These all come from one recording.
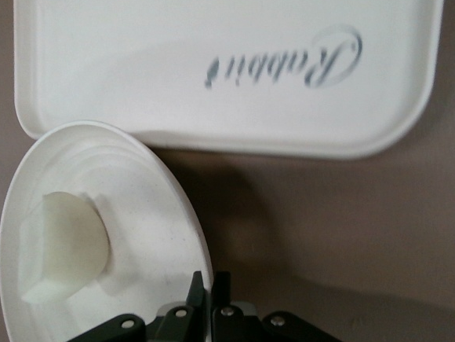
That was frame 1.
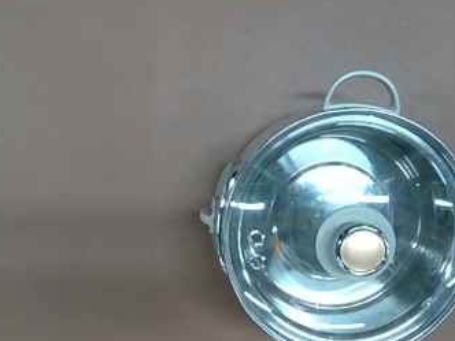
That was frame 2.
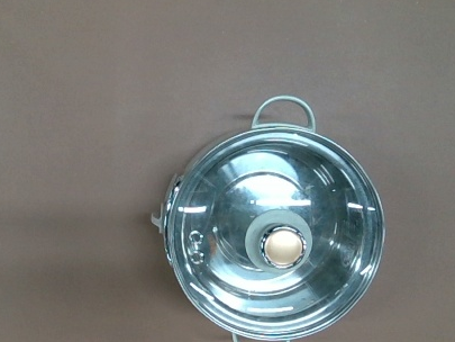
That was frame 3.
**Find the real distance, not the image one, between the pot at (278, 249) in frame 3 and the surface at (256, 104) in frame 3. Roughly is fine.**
25 centimetres.

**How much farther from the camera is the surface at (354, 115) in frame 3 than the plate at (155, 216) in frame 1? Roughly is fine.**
45 centimetres.

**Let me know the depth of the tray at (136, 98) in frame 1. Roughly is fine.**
21 centimetres.

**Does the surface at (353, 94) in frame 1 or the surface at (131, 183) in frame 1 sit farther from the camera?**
The surface at (131, 183) in frame 1.

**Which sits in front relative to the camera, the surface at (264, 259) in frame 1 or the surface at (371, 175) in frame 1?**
The surface at (371, 175) in frame 1.

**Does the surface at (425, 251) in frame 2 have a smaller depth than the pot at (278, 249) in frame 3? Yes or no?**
No.

